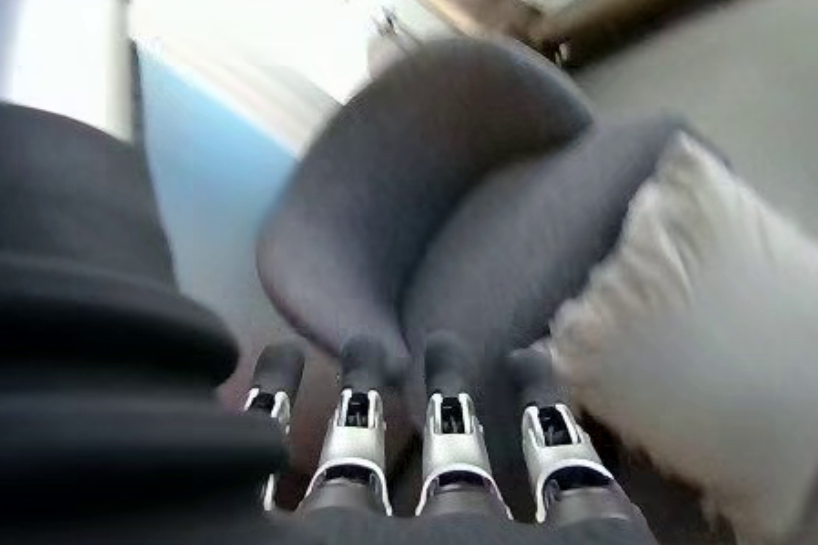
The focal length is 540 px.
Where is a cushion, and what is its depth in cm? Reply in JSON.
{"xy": [727, 343], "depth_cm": 65.0}
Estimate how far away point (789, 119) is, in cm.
113.5
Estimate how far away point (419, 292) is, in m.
1.157
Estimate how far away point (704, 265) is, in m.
0.660
